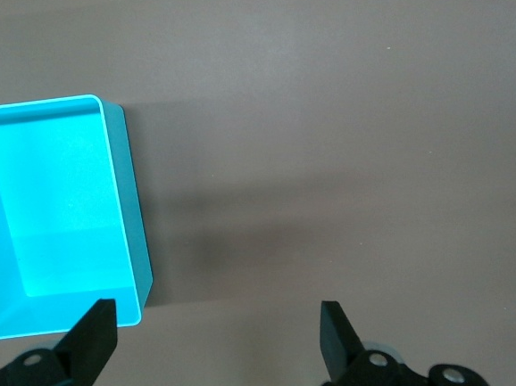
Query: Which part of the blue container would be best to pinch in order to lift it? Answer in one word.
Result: Rim
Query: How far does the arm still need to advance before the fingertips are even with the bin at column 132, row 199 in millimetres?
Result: 342
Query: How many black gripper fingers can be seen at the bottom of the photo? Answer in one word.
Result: Two
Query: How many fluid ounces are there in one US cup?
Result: 8 US fluid ounces
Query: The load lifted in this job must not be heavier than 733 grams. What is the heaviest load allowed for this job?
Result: The heaviest load allowed is 733 grams.
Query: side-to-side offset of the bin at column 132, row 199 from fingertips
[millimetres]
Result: 150 to the left
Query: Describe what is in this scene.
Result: A bright blue, open rectangular container sits at the left on a plain grey surface, partly cut off by the edge of the photo. Two black gripper fingers reach in from the bottom. The rest of the surface is mostly clear, with soft shadows to the right of the container.
